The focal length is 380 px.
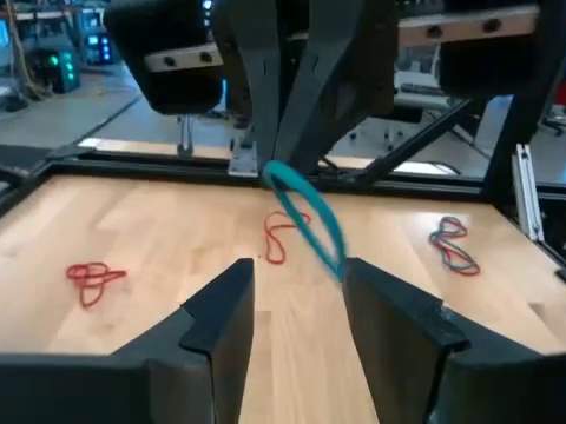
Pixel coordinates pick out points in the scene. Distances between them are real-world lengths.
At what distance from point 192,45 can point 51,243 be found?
35.4 cm

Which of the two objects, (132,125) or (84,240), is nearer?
(84,240)

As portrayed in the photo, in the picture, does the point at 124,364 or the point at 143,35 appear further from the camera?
the point at 143,35

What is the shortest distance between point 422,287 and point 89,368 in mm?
441

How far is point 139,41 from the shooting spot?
0.18 meters

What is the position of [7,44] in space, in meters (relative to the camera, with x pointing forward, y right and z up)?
(3.866, -2.903, 1.774)

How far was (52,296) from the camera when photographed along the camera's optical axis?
0.36 m

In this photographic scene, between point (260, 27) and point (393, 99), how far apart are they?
63 millimetres

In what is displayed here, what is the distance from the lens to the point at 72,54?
13.793 ft

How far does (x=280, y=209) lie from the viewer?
56.2 centimetres

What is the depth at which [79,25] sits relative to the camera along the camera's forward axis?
183.32 inches

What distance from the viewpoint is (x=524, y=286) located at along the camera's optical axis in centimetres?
45.3

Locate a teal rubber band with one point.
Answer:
(304, 220)

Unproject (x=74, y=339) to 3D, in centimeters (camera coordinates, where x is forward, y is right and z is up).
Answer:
(31.5, -17.8, -10.9)

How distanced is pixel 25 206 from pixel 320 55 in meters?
0.51

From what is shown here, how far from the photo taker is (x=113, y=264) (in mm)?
411

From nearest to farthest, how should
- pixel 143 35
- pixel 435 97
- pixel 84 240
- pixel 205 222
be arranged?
1. pixel 143 35
2. pixel 84 240
3. pixel 205 222
4. pixel 435 97

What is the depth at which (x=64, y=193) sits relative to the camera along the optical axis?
1.772 feet
